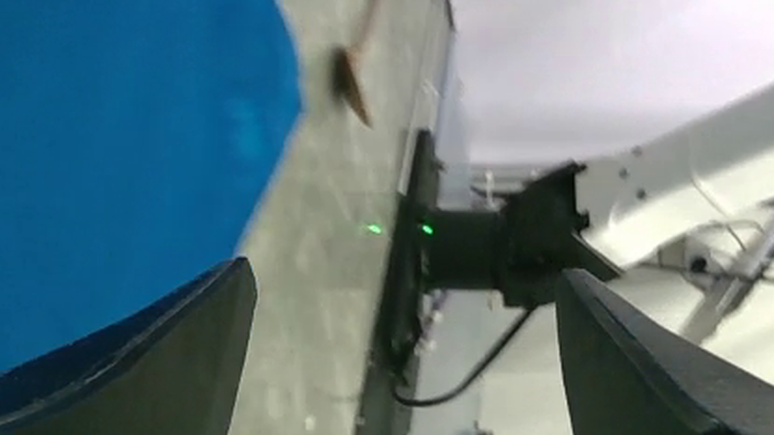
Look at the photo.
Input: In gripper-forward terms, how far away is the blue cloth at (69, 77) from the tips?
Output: 5.5 centimetres or so.
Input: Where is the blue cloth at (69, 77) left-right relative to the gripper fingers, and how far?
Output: 8.4 centimetres left, more or less.
